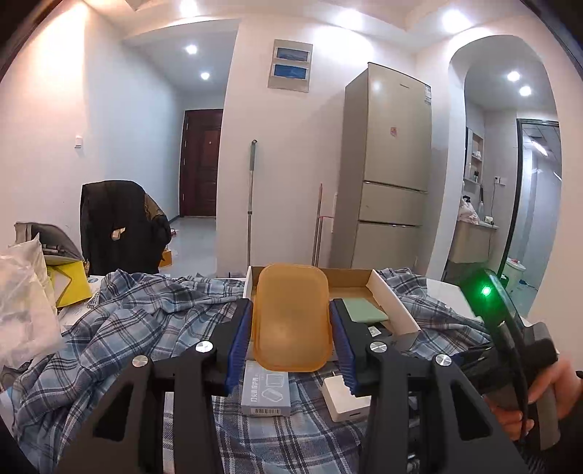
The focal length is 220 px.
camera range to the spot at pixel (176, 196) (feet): 13
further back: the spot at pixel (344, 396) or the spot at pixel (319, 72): spot at pixel (319, 72)
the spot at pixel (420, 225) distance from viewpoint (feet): 5
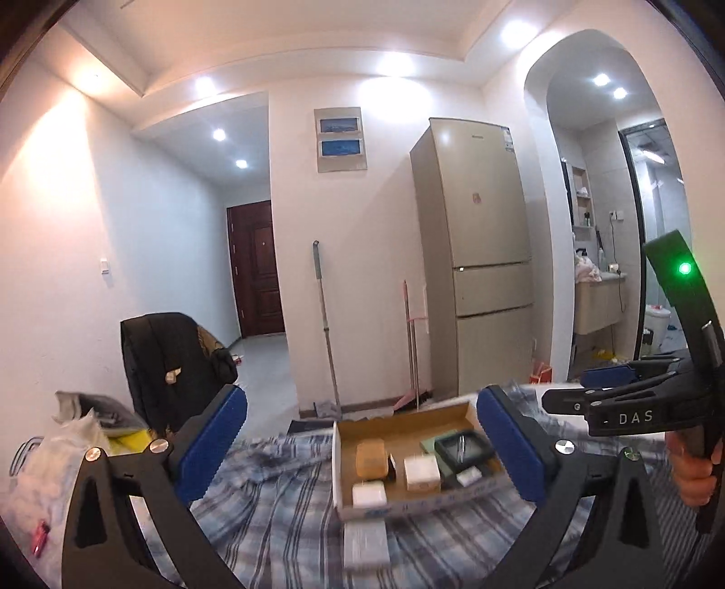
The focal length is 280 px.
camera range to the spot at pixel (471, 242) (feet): 4
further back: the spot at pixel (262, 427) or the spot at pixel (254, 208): spot at pixel (254, 208)
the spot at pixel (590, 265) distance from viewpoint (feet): 5
